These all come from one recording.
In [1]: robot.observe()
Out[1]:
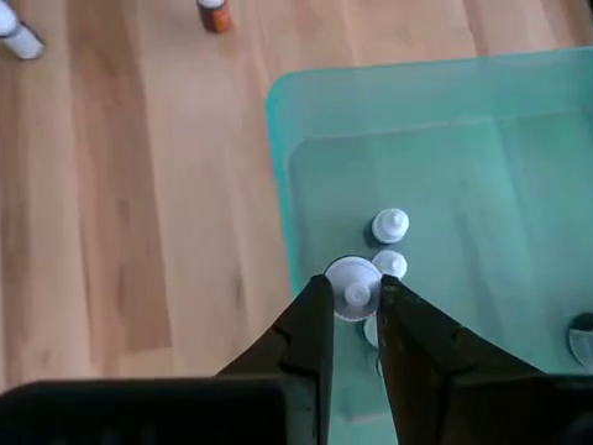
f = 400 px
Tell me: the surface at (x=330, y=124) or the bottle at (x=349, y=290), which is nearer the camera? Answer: The bottle at (x=349, y=290).
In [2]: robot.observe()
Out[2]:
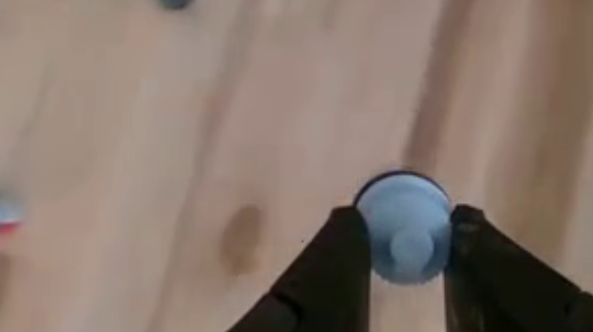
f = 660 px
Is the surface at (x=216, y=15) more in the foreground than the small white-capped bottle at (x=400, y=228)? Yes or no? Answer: No.
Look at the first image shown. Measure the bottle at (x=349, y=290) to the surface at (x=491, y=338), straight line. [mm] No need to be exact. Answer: 175 mm.
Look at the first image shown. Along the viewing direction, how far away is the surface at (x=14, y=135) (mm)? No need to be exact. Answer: 247 mm.
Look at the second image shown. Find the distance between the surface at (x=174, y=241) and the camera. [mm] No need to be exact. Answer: 322 mm.
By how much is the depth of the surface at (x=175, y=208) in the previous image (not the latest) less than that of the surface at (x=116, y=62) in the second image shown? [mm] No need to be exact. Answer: 89 mm.
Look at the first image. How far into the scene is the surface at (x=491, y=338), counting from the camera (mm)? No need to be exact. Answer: 234 mm.
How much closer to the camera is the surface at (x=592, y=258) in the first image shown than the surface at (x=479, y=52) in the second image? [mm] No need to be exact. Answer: 83 mm.
